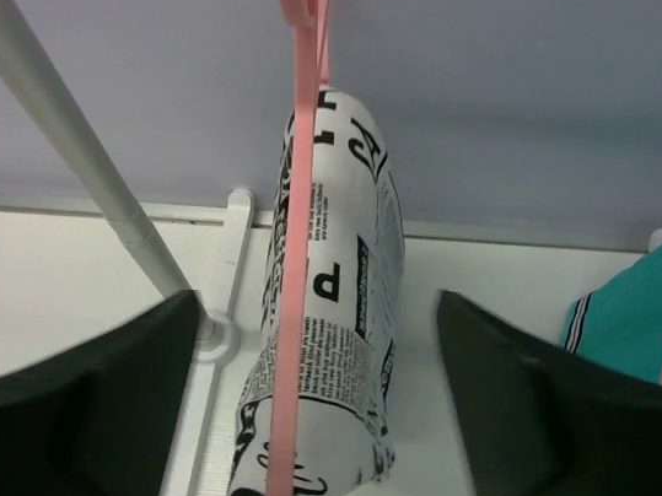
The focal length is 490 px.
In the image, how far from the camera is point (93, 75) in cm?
43.0

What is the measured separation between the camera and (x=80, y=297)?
1.828ft

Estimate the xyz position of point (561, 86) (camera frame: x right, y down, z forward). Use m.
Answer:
(0.192, -0.134, 0.402)

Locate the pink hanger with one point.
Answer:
(291, 224)

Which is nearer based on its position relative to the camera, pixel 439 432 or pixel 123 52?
pixel 123 52

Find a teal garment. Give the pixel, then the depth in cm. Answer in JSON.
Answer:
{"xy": [639, 303], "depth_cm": 41.6}

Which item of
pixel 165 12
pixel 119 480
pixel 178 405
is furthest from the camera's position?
pixel 165 12

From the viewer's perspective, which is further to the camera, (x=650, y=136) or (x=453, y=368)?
(x=650, y=136)

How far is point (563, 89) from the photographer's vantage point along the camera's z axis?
15.93 inches

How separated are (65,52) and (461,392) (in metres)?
0.44

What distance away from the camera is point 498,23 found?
35.3 cm

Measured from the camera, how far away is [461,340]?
0.12 metres

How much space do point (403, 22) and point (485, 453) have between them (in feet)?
1.09

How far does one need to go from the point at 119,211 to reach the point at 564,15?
328mm

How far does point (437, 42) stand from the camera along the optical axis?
1.219 ft

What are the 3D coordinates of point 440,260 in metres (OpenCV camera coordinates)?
(0.129, 0.015, 0.579)

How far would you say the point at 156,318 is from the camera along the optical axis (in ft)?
0.37

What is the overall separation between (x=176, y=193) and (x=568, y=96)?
447 millimetres

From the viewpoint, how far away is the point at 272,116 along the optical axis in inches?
18.23

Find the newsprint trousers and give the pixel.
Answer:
[344,298]
